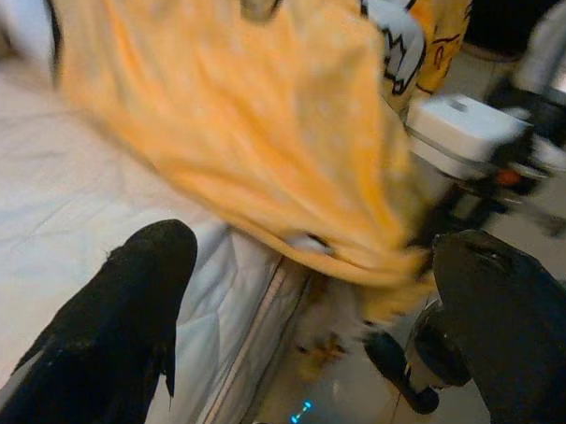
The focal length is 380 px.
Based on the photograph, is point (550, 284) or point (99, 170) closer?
point (550, 284)

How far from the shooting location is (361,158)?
0.249 metres

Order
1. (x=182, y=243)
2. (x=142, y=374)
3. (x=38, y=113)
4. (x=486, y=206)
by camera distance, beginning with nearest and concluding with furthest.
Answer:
(x=142, y=374)
(x=182, y=243)
(x=486, y=206)
(x=38, y=113)

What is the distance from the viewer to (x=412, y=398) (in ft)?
2.627

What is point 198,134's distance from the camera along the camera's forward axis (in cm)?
26.7

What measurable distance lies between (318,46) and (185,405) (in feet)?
0.816

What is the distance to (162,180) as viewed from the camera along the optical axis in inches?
10.73

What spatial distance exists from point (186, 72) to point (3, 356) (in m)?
0.212

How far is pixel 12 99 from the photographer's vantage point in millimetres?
295

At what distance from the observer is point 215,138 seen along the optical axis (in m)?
0.266

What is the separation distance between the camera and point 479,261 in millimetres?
84

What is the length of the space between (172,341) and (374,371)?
0.848m

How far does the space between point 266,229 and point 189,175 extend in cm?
6.7

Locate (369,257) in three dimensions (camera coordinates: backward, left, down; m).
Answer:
(-0.260, -0.059, 0.031)

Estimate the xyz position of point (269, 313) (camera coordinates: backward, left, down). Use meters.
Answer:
(-0.347, 0.012, 0.093)

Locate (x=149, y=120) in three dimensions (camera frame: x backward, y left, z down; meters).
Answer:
(-0.277, 0.097, -0.066)

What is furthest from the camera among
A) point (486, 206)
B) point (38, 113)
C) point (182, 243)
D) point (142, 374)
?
point (38, 113)

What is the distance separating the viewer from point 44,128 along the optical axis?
0.934 ft

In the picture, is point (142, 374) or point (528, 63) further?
point (528, 63)

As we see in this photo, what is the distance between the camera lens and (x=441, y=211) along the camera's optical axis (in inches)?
10.03

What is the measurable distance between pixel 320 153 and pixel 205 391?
0.182 metres

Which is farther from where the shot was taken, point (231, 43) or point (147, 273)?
point (231, 43)

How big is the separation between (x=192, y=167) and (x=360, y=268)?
0.137 m
